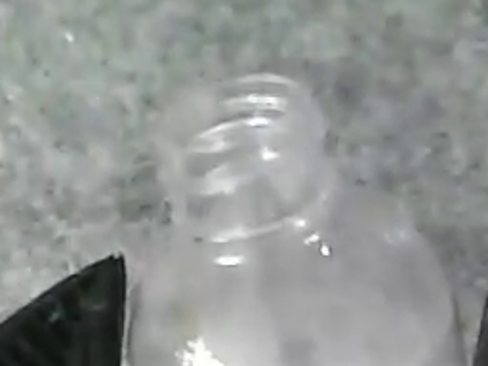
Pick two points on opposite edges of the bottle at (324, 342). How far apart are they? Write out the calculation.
Physical size ≈ 4.9 cm
Opposite edges: (128, 342), (462, 342)
Apparent size = 462 − 128 = 334 px
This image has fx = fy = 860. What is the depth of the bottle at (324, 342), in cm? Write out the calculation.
Depth = focal length × physical size / apparent size = 860 × 4.9 / 334 = 12.6 cm
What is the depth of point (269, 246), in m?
0.120
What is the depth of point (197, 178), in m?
0.119
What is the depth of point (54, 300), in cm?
11.8
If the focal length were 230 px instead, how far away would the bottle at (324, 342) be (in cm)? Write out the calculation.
Depth = focal length × physical size / apparent size = 230 × 4.9 / 334 = 3.4 cm
